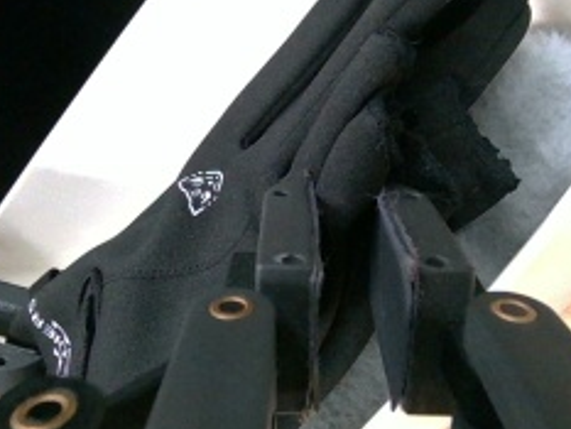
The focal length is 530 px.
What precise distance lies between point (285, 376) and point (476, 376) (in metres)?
0.03

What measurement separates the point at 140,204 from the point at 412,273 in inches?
9.59

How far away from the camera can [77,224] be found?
285 mm

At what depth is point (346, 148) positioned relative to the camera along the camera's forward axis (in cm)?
9.5

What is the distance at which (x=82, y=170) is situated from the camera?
26.9 cm

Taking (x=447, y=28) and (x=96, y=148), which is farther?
(x=96, y=148)

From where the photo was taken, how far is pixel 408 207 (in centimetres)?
9.0

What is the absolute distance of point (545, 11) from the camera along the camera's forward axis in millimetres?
148

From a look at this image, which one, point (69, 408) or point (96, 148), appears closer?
point (69, 408)

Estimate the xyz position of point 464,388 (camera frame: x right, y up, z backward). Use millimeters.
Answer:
(23, -22, -70)

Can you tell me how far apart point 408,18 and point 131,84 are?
0.19 m

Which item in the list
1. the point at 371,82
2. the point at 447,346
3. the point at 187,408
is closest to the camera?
the point at 187,408

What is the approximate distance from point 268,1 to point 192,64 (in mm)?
49

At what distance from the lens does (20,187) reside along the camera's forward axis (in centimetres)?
26.0

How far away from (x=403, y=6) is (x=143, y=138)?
20.0 cm

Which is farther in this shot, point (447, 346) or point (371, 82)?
point (371, 82)

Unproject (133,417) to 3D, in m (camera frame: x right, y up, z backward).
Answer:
(-0.018, -0.024, -0.063)

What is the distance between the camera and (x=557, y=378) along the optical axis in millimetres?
58

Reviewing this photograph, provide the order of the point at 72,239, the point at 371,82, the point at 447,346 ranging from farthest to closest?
the point at 72,239 > the point at 371,82 > the point at 447,346

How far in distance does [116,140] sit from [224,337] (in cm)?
22.5

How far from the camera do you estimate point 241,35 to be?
0.27 m

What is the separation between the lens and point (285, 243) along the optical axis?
0.08m

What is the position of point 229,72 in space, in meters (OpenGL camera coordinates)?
(-0.029, 0.074, -0.275)
